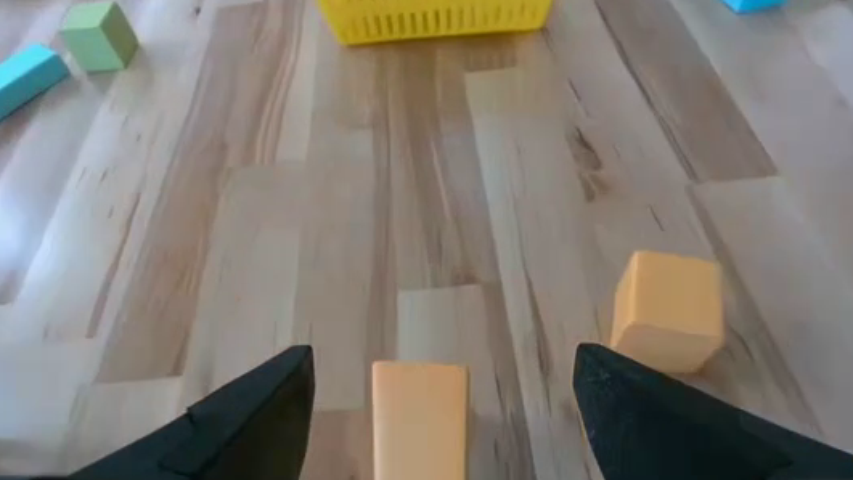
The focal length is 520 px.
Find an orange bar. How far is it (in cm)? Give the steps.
Location: (418, 447)
Edge pixels: (373, 449), (468, 449)
Size in the image = 468 - 373 = 95 px
Physical size ≈ 2.8 cm
Distance = focal length * physical size / size in the image = 520 * 2.8 / 95 = 15.3 cm
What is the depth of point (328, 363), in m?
0.20
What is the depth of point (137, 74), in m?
0.33
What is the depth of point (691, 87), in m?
0.27
